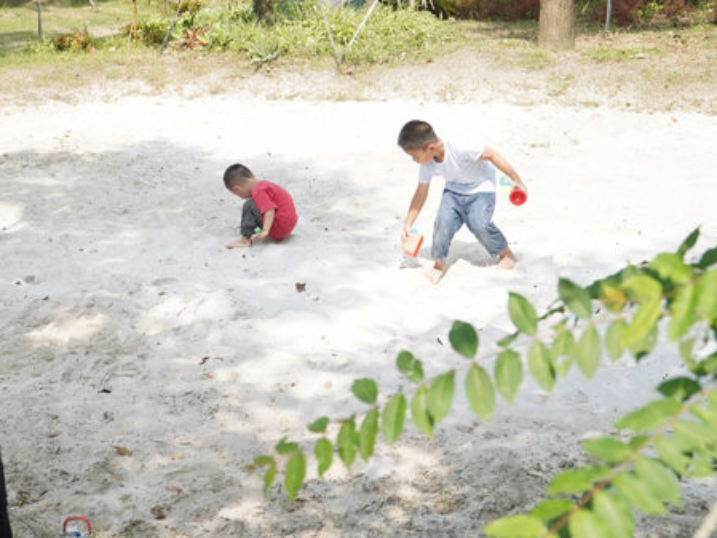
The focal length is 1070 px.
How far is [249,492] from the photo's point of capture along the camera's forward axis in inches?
169

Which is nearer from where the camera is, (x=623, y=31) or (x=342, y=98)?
(x=342, y=98)

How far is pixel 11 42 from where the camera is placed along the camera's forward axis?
1676 centimetres

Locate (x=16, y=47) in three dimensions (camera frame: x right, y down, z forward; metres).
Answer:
(-5.18, -3.36, 15.72)

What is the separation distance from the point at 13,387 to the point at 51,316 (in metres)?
0.91

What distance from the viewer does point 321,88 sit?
12.5 m

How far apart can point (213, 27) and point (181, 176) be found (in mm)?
5606

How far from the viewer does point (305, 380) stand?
17.7ft

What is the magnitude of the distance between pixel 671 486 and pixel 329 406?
3860 millimetres

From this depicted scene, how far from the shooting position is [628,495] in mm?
1272

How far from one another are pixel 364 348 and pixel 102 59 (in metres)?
8.98

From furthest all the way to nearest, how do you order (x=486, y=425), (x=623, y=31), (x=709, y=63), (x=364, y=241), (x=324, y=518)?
(x=623, y=31), (x=709, y=63), (x=364, y=241), (x=486, y=425), (x=324, y=518)

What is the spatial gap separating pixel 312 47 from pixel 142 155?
173 inches

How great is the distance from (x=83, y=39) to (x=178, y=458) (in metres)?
10.9

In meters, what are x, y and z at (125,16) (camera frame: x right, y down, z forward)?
(-4.34, -4.71, 19.49)

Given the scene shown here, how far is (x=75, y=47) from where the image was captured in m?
14.1

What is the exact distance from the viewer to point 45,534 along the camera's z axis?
3.79 metres

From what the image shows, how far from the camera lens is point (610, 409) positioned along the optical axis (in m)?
5.01

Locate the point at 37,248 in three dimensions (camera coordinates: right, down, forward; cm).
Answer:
(-225, -14, 735)

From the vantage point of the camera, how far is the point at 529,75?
486 inches

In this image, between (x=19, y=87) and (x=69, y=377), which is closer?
(x=69, y=377)

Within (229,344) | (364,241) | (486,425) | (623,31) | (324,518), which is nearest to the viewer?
(324,518)

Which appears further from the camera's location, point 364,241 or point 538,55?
point 538,55
